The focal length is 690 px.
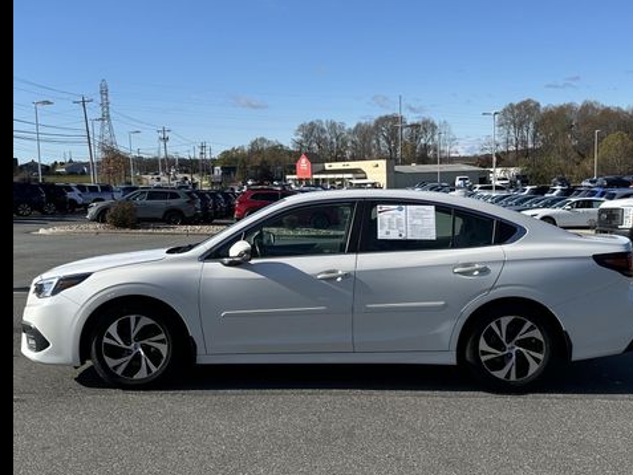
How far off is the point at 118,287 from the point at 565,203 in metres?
26.5

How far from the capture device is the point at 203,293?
17.3 feet

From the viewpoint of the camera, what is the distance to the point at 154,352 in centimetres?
535

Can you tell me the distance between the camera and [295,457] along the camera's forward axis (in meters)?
4.06

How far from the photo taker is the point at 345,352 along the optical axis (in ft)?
17.3

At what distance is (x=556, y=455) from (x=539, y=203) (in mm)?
32848

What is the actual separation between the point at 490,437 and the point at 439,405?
70 centimetres

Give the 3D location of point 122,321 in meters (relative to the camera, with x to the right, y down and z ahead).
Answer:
(-1.50, 0.65, 5.34)

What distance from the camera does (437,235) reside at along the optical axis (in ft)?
17.9

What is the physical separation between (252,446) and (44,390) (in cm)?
221

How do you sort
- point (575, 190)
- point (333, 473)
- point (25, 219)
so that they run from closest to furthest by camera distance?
point (333, 473) < point (25, 219) < point (575, 190)

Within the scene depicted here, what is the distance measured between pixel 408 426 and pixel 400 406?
1.39 feet

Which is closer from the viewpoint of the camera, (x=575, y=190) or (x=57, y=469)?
(x=57, y=469)

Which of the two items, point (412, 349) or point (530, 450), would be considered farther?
point (412, 349)

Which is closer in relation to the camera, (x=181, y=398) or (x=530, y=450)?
(x=530, y=450)

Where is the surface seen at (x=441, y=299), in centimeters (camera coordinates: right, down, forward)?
(95, 47, 520)

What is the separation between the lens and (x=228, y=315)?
5260mm

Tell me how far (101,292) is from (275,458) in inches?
82.4

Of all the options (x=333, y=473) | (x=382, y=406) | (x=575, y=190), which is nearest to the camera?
(x=333, y=473)

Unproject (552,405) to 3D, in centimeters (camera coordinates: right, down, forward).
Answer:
(174, 124, 502)

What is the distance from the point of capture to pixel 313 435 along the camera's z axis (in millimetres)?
4403

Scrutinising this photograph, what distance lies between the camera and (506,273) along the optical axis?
5.22m

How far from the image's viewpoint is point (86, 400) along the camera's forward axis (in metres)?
5.25
